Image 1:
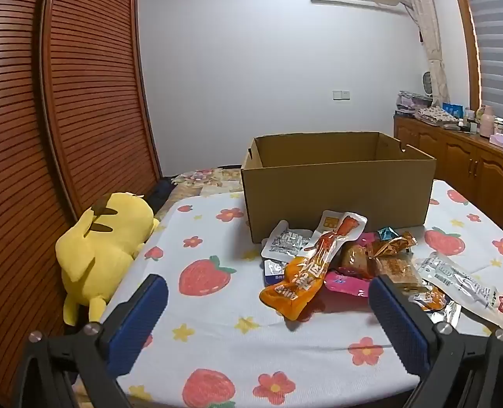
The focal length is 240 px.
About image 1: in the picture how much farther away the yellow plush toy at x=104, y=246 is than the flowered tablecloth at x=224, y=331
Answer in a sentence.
The depth of the yellow plush toy at x=104, y=246 exceeds that of the flowered tablecloth at x=224, y=331 by 36.0 cm.
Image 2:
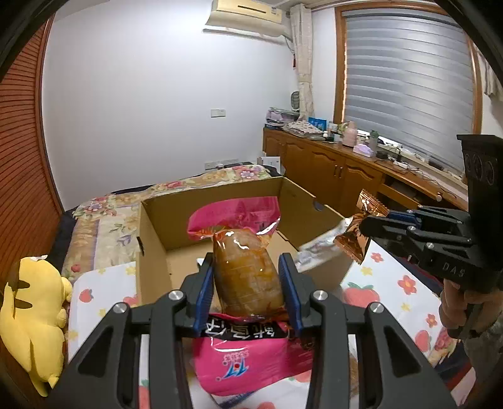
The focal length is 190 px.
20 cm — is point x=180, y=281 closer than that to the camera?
no
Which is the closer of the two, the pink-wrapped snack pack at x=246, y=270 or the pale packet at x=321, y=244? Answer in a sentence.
Looking at the pink-wrapped snack pack at x=246, y=270 and the pale packet at x=321, y=244, what sits nearer the lens is the pink-wrapped snack pack.
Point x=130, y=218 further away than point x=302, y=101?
no
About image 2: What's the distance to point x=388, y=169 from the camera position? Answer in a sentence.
The camera sees point x=388, y=169 at a depth of 109.2 cm.
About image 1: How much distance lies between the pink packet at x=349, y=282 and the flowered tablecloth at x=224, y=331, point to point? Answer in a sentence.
Going straight from the pink packet at x=349, y=282 to the flowered tablecloth at x=224, y=331 covers 14.6 cm.
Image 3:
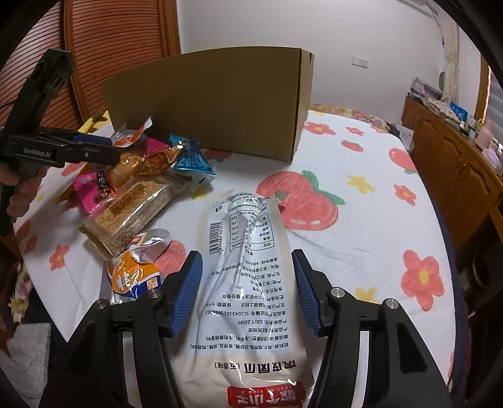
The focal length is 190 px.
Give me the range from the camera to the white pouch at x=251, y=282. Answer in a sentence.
The white pouch at x=251, y=282 appears at a camera distance of 10.6 cm.
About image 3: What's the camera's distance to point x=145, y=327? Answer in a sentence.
The camera is separated from point x=145, y=327 by 5.5 cm.
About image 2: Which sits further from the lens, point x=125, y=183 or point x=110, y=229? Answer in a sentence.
When point x=110, y=229 and point x=125, y=183 are compared by camera distance, the farther is point x=125, y=183.
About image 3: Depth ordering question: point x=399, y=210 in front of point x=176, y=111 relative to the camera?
yes
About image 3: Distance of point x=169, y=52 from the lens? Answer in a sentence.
Along the camera's viewing axis, point x=169, y=52 is 91.6 cm out.
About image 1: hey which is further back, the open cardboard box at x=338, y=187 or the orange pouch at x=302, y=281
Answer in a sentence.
For the open cardboard box at x=338, y=187 versus the orange pouch at x=302, y=281, the deeper object is the open cardboard box.
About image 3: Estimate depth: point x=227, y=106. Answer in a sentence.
Along the camera's viewing axis, point x=227, y=106 is 17.9 cm out.
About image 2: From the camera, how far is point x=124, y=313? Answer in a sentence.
Point x=124, y=313 is at a depth of 6.0 cm.
